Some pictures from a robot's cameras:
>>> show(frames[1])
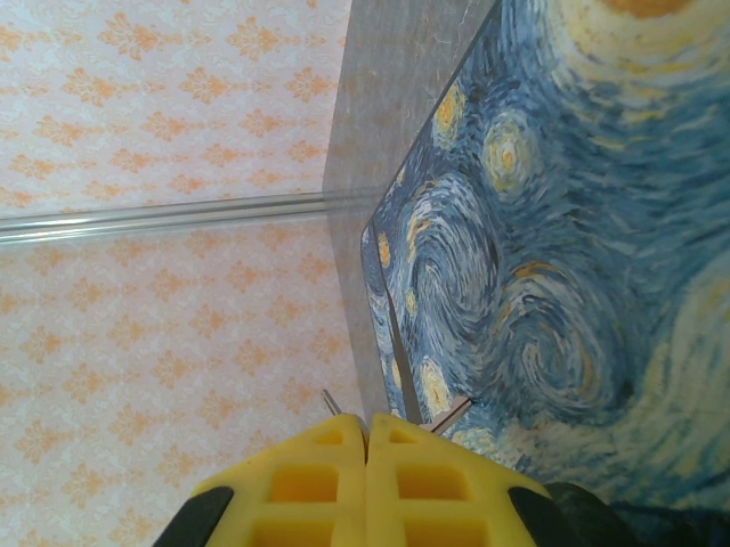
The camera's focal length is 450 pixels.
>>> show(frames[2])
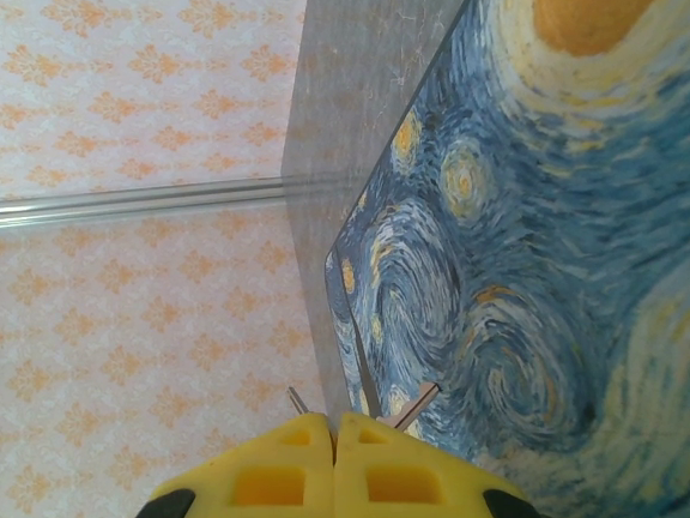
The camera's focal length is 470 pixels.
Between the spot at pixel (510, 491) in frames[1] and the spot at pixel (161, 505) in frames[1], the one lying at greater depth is the spot at pixel (161, 505) in frames[1].
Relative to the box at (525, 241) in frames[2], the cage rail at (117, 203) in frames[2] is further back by 55.8 cm.
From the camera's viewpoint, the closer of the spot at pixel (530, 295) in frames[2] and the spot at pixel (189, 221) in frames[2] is the spot at pixel (530, 295) in frames[2].
